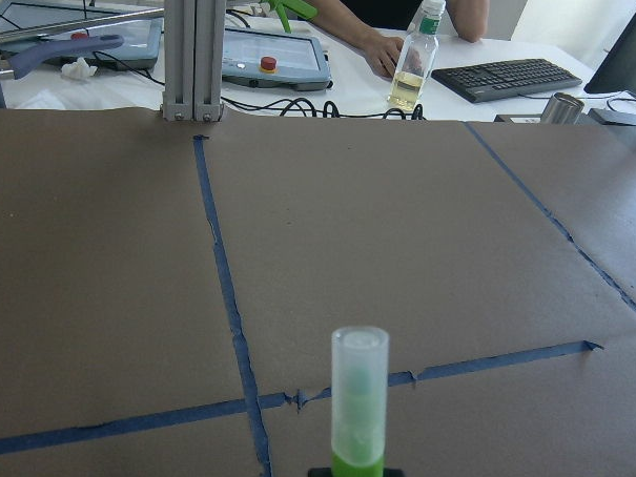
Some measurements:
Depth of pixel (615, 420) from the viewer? Approximately 38.0 centimeters
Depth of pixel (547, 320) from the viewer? Approximately 45.2 centimeters
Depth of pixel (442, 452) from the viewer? Approximately 33.6 centimeters
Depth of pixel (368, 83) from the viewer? Approximately 103.5 centimeters
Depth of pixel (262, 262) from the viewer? Approximately 44.3 centimeters
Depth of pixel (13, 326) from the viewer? Approximately 34.9 centimeters
